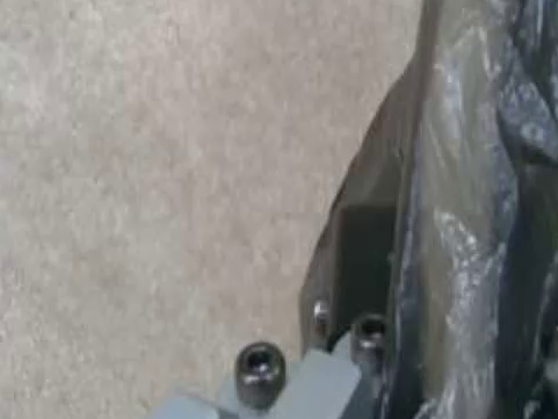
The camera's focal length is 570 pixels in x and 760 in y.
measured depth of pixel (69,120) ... 12.1 in
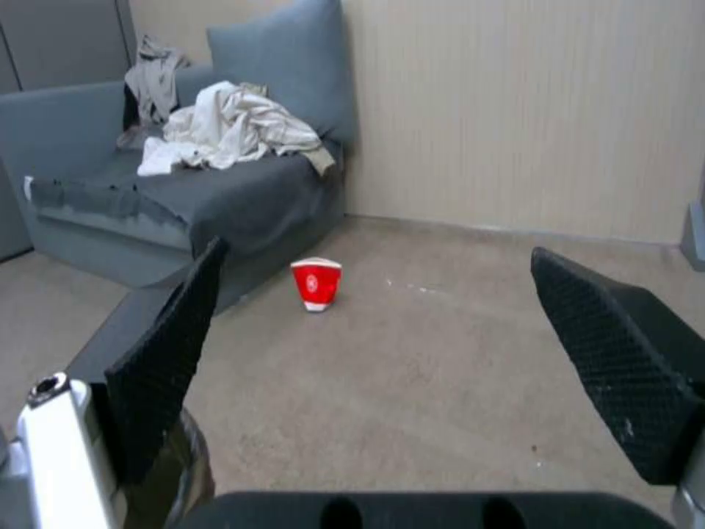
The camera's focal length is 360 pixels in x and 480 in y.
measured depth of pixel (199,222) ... 36.7 in
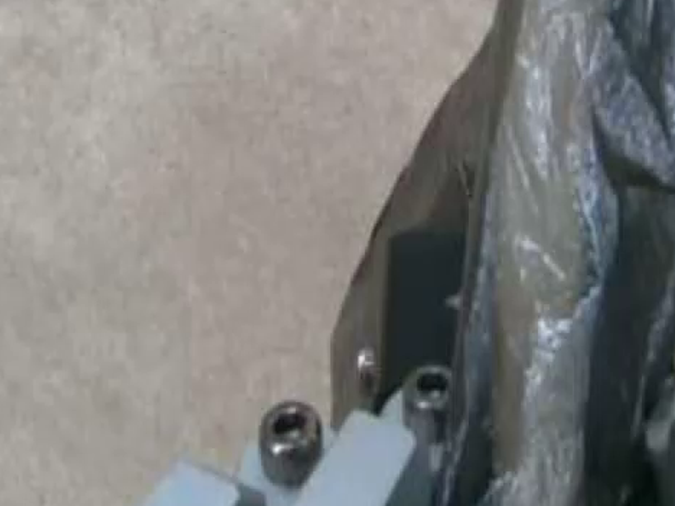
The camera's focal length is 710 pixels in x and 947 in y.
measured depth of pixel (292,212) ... 18.5 in
